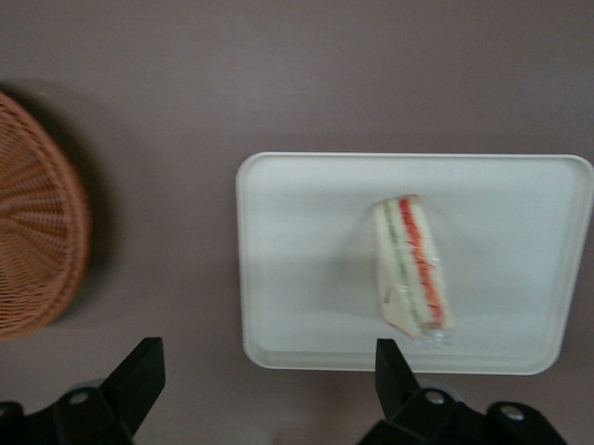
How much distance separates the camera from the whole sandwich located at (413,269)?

34.2cm from the camera.

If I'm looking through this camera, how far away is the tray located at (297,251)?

Roughly 41.9cm.

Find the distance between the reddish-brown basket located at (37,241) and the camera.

Roughly 41.6cm from the viewpoint.

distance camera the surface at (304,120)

Its depth is about 38.2cm.

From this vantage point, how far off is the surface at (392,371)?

I'd estimate 11.8cm.

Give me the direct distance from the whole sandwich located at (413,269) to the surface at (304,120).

They're about 18.9cm apart.

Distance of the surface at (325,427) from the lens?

Roughly 48.3cm.

